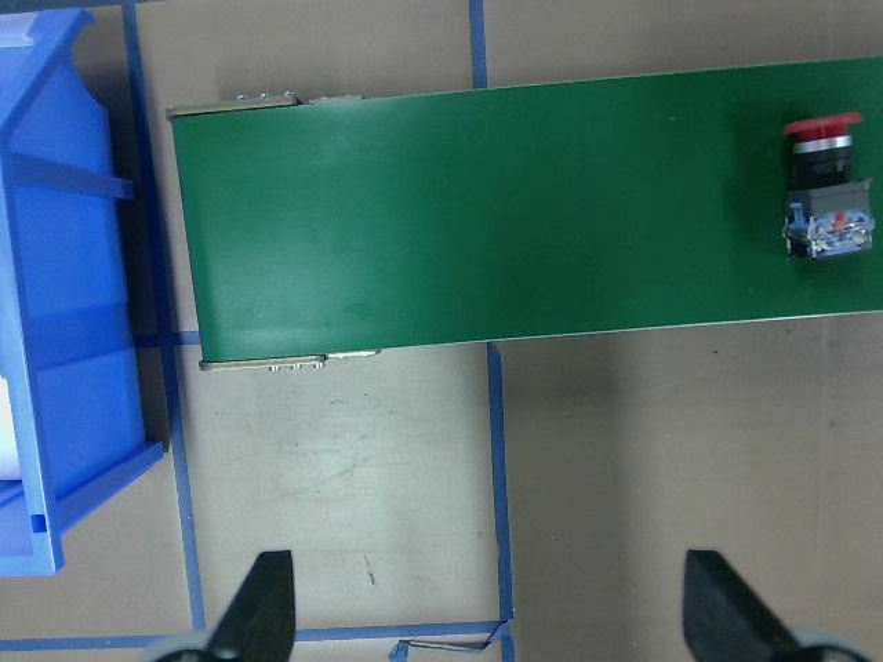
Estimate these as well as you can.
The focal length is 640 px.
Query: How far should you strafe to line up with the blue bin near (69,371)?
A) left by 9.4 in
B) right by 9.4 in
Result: A) left by 9.4 in
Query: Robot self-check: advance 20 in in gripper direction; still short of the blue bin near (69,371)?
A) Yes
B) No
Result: B) No
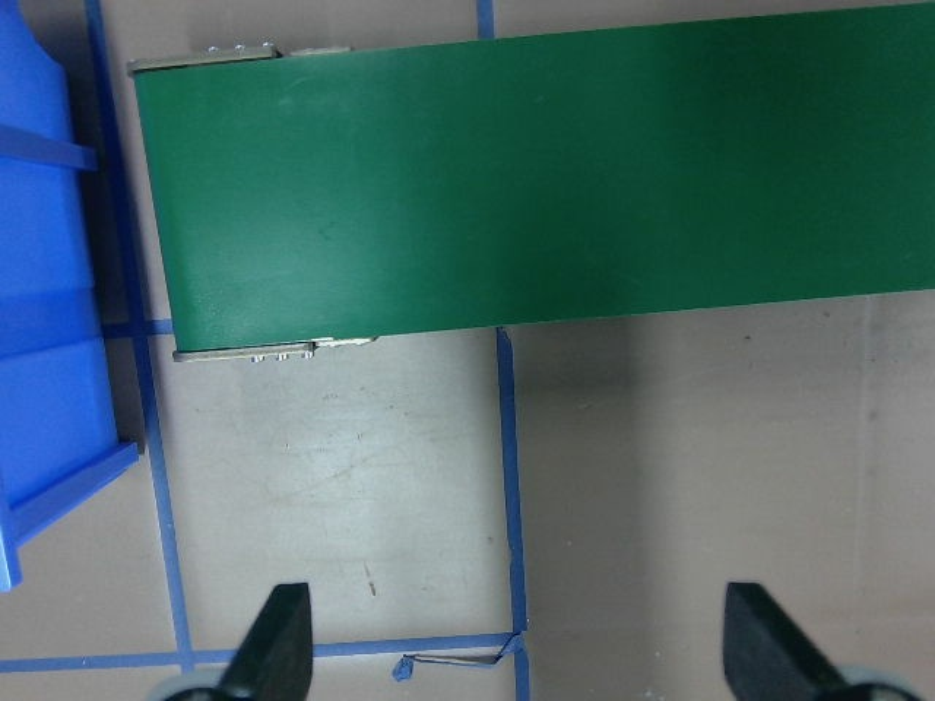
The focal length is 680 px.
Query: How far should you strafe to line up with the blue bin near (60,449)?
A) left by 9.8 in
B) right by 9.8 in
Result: A) left by 9.8 in
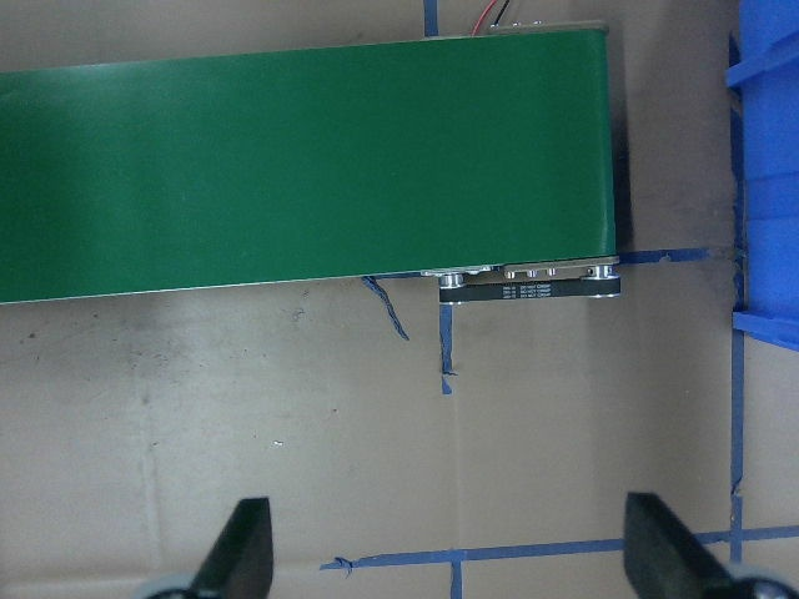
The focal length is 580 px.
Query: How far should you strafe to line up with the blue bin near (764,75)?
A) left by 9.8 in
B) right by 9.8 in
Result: B) right by 9.8 in
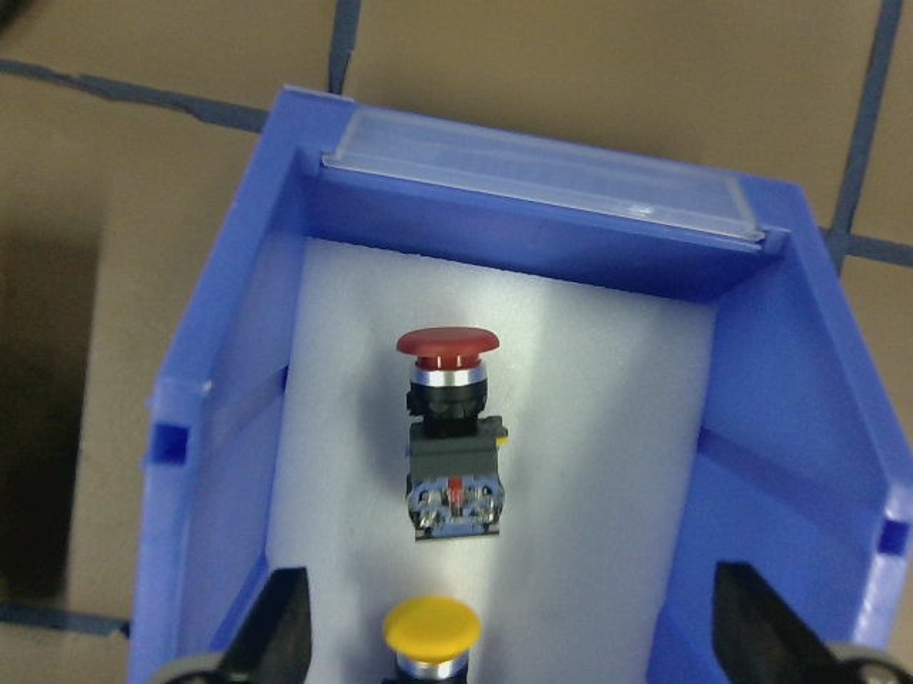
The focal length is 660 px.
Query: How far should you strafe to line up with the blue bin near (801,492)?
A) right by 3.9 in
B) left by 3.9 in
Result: A) right by 3.9 in
